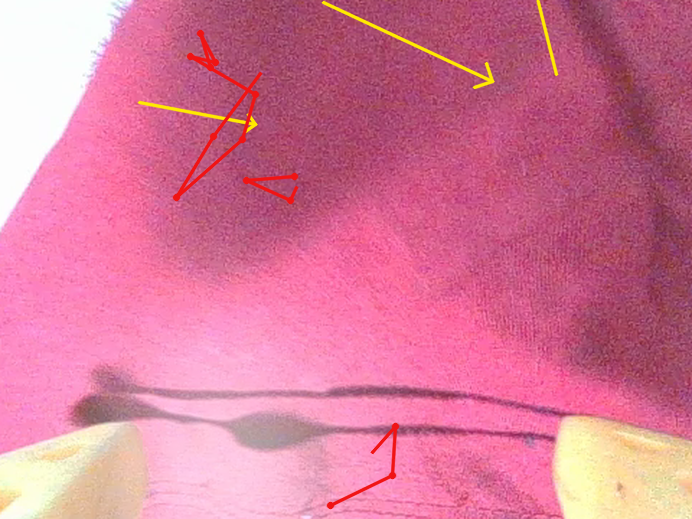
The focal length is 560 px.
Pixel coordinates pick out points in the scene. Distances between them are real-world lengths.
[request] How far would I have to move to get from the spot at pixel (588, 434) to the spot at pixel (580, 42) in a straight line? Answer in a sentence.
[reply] Measured point to point, the spot at pixel (588, 434) and the spot at pixel (580, 42) are 7.2 cm apart.
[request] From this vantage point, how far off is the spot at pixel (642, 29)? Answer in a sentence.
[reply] The distance between the lens and the spot at pixel (642, 29) is 10.3 cm.
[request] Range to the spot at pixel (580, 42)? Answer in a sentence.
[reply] From the lens, the spot at pixel (580, 42) is about 10.6 cm away.
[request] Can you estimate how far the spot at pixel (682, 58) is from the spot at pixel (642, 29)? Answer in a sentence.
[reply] distance from the spot at pixel (642, 29) to the spot at pixel (682, 58) is roughly 0.9 cm
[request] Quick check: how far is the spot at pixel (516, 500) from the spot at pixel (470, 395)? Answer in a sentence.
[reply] The estimated distance from the spot at pixel (470, 395) to the spot at pixel (516, 500) is 2.8 cm.
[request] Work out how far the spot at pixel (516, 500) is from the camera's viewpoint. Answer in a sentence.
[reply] The depth of the spot at pixel (516, 500) is 13.6 cm.
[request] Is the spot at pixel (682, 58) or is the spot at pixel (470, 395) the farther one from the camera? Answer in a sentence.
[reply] Out of the spot at pixel (682, 58) and the spot at pixel (470, 395), the one further from the camera is the spot at pixel (470, 395).
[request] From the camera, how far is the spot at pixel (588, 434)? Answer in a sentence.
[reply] The z-distance from the camera to the spot at pixel (588, 434) is 8.4 cm.
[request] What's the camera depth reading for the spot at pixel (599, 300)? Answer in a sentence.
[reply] From the viewpoint of this photo, the spot at pixel (599, 300) is 11.8 cm away.
